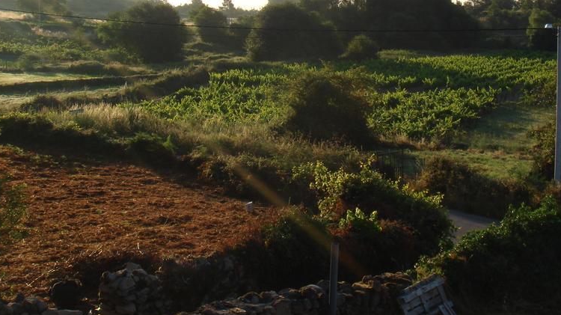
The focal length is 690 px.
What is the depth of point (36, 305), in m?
7.375
